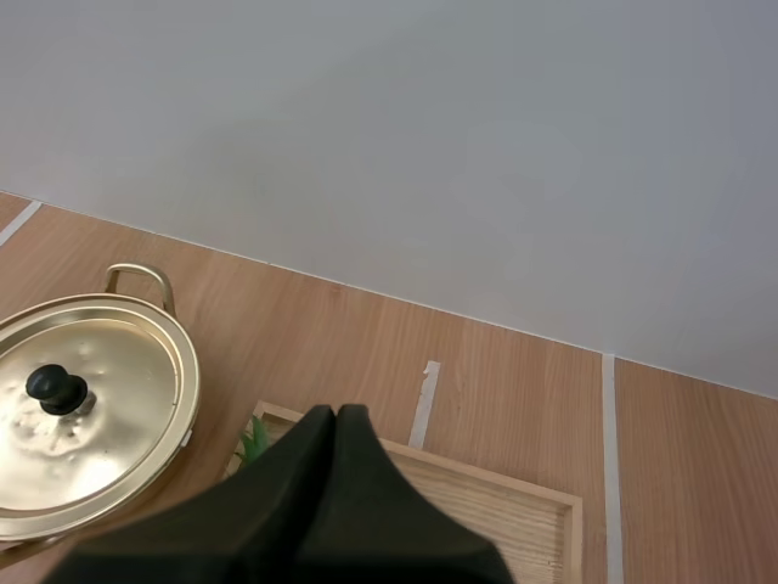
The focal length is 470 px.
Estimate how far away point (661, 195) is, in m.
0.299
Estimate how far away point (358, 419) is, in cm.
10.6
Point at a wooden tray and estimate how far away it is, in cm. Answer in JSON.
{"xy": [533, 522], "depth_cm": 35.2}
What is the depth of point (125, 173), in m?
0.425
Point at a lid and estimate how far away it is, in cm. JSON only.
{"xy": [101, 376], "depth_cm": 32.0}
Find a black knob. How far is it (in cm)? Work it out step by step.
Position in the image: (61, 392)
Edges: (37, 369), (76, 407)
Apparent size = √((76 − 37)² + (407 − 369)²) = 54 px
Physical size ≈ 3.4 cm
Depth = focal length × physical size ÷ apparent size = 470 × 3.4 ÷ 54 = 29.6 cm
